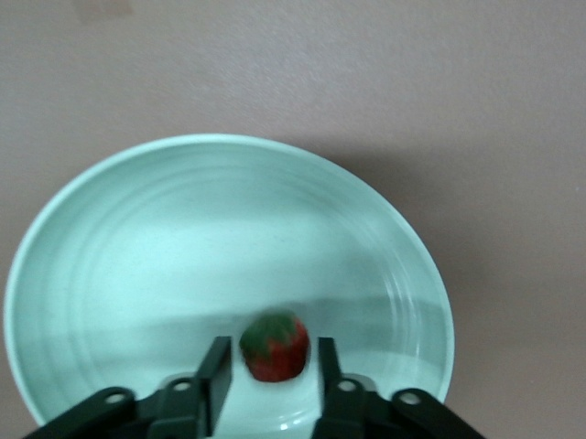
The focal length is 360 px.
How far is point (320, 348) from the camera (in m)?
0.148
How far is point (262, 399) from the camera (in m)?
0.187
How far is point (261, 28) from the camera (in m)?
0.147
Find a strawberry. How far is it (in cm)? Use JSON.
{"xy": [275, 347], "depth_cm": 15.6}
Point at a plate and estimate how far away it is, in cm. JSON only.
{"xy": [183, 211], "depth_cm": 15.9}
